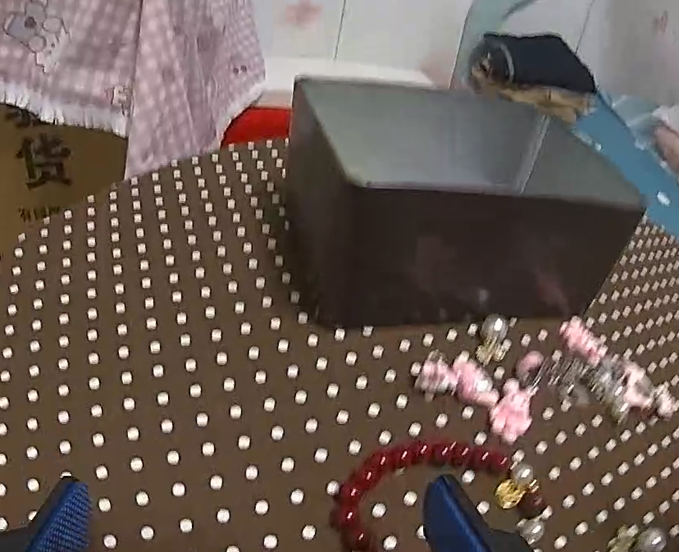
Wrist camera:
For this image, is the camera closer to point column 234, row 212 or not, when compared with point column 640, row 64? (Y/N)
Y

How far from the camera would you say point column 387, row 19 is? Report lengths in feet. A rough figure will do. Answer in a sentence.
From the lens, point column 387, row 19 is about 5ft away.

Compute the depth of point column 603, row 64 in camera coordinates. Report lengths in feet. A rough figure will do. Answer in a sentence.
Along the camera's viewing axis, point column 603, row 64 is 5ft out.

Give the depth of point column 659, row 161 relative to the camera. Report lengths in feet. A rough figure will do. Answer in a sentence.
From the look of it, point column 659, row 161 is 4ft from the camera.

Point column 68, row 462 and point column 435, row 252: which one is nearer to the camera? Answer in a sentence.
Of point column 68, row 462 and point column 435, row 252, the lower depth value goes to point column 68, row 462.

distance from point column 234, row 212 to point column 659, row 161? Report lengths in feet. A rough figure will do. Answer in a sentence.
Point column 234, row 212 and point column 659, row 161 sit about 5ft from each other.

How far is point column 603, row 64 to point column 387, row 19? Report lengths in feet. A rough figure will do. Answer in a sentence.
The real-world distance between point column 603, row 64 and point column 387, row 19 is approximately 3ft.

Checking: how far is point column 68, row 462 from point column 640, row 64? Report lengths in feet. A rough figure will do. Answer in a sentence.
The straight-line distance between point column 68, row 462 and point column 640, row 64 is 7ft.

